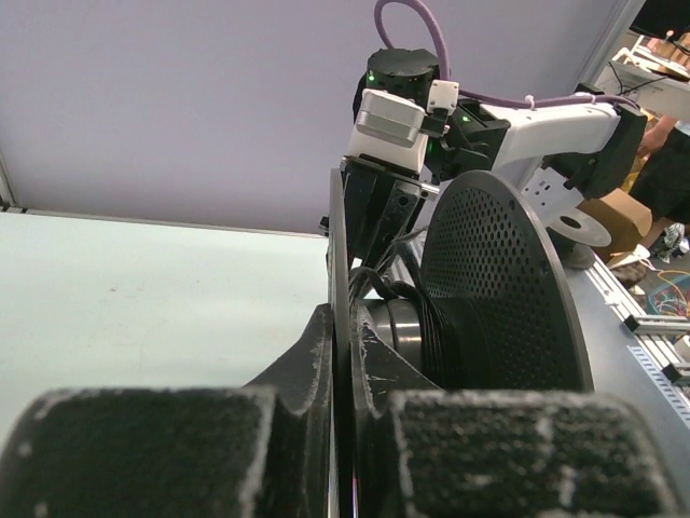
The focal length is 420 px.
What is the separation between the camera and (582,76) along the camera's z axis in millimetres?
793

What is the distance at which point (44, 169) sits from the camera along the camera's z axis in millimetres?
764

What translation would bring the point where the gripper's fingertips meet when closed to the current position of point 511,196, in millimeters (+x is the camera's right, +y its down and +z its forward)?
(65, -43, 14)

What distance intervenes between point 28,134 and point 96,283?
0.299 m

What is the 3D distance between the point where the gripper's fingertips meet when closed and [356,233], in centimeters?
19.8

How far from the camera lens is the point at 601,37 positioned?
756 millimetres

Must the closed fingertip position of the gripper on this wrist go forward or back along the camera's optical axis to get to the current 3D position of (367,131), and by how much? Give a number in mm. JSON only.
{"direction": "forward", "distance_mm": 148}

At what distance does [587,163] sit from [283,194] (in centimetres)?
56.4

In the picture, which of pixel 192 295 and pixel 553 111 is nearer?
pixel 553 111

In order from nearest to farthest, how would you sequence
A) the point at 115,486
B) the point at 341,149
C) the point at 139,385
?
the point at 115,486
the point at 139,385
the point at 341,149

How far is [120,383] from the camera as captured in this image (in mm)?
553

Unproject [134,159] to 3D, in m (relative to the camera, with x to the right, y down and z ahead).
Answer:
(-0.399, -0.192, 0.778)

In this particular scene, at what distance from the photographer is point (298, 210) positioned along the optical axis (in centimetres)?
91.6

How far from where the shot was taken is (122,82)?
0.686 meters

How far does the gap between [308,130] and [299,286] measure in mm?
295

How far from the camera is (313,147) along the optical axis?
0.820m

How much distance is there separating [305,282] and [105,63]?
48.1 cm

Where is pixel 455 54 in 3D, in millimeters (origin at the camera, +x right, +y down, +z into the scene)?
(189, -367, 739)

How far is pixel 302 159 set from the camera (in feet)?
2.734

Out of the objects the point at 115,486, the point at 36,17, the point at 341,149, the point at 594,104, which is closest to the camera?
the point at 115,486

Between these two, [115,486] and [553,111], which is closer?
[115,486]

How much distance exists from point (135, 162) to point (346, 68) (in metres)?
0.426

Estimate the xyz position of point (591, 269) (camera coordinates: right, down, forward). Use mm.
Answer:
(594, 17, 1024)

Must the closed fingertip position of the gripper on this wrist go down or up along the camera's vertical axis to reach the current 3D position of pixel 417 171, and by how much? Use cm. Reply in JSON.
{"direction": "up", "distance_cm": 8.8}

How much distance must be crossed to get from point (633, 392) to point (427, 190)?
26.89 inches

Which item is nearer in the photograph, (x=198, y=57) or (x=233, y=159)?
(x=198, y=57)

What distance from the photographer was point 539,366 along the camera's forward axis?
0.143m
